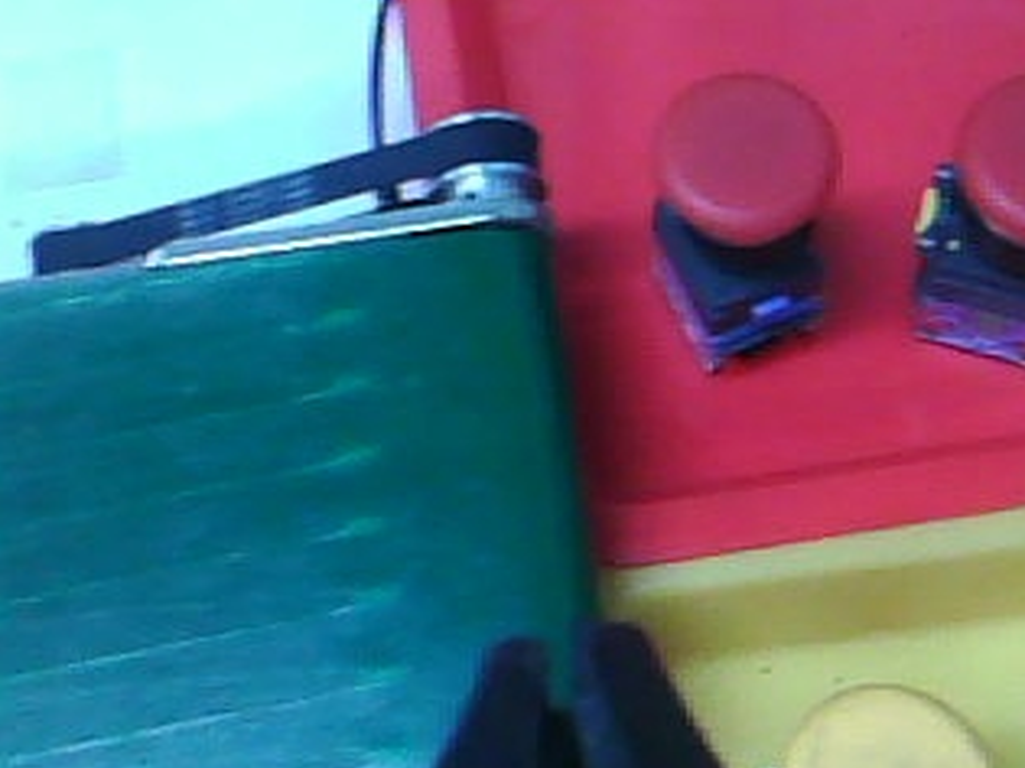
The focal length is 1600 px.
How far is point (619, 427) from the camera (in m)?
0.385
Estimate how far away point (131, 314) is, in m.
0.328
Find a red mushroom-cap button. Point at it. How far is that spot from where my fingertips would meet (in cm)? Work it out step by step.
Where the fingertips would meet: pixel (593, 763), depth ≈ 11.7 cm
Red mushroom-cap button: pixel (746, 151), depth ≈ 32.6 cm
Forward = object depth - fingertip depth = 32.6 - 11.7 = 20.9 cm
Right of the fingertips ≈ 3.7 cm
Down from the fingertips ≈ -6.7 cm
Distance = √(forward² + right² + down²) = √(20.9² + 3.7² + (-6.7)²) = 22.3 cm
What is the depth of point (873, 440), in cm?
38.1
